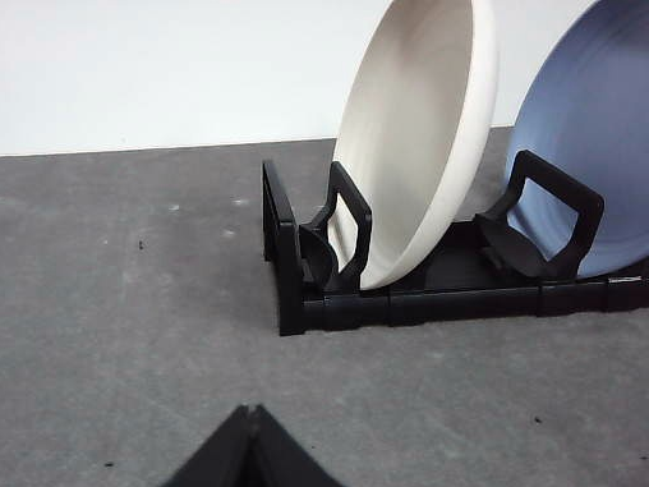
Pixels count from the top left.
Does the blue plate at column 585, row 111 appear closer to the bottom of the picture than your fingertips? no
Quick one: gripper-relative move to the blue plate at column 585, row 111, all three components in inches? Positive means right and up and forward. (9.7, 2.2, 13.6)
